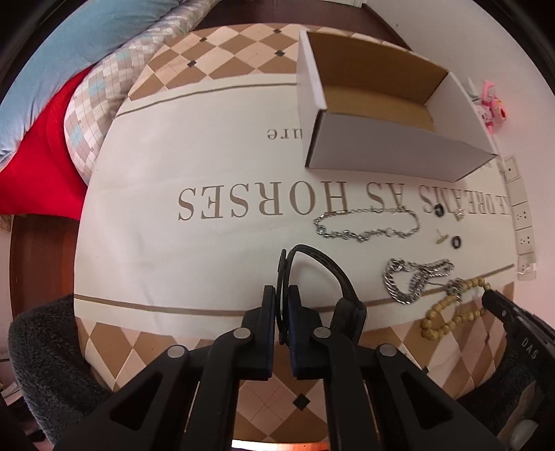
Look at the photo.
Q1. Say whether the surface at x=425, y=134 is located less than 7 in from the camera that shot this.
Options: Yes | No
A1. Yes

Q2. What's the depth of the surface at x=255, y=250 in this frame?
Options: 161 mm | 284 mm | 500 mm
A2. 161 mm

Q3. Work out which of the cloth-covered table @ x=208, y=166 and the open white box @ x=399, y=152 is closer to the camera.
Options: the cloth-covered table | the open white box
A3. the open white box

